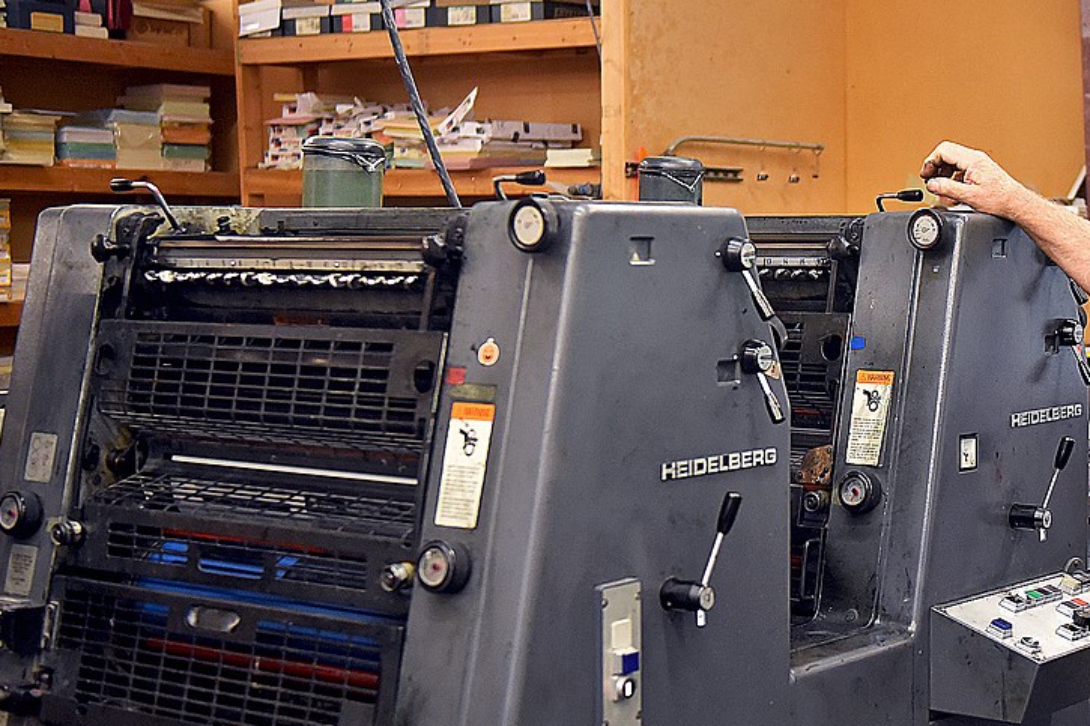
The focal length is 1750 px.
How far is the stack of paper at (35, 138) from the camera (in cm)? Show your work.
Endpoints: (2, 125), (59, 125)
Real size ≈ 20.0 cm
Apparent size = 59 - 2 = 57 px
Distance from the camera = focal length * real size / apparent size = 1750 * 20.0 / 57 = 614.0 cm
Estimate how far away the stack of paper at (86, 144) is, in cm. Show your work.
Endpoints: (55, 141), (116, 142)
Real size ≈ 22.0 cm
Apparent size = sqrt((116 - 55)^2 + (142 - 141)^2) = 61 px
Distance from the camera = focal length * real size / apparent size = 1750 * 22.0 / 61 = 631.1 cm
